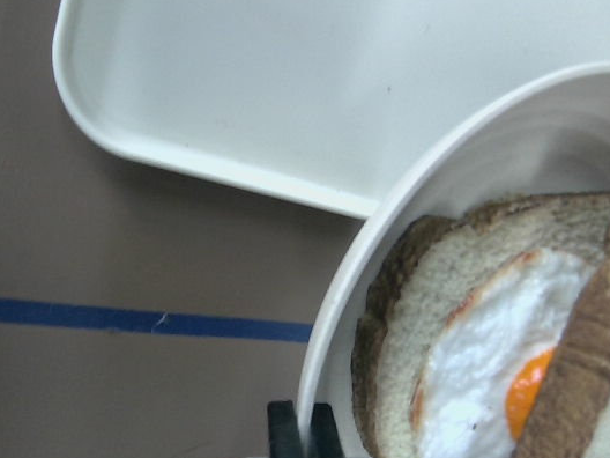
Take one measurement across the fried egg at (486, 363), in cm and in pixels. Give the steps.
Physical size ≈ 3.4 cm
Edges: (434, 341), (539, 387)
Size in the image = √((539 − 434)² + (387 − 341)²) = 115 px
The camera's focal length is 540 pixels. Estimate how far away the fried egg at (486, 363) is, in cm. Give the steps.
Depth = focal length × physical size / size in the image = 540 × 3.4 / 115 = 16.0 cm
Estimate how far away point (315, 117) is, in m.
0.241
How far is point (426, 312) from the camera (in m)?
0.154
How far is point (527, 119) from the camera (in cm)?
15.8
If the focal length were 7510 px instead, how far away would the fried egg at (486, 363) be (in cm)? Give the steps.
Depth = focal length × physical size / size in the image = 7510 × 3.4 / 115 = 222.0 cm
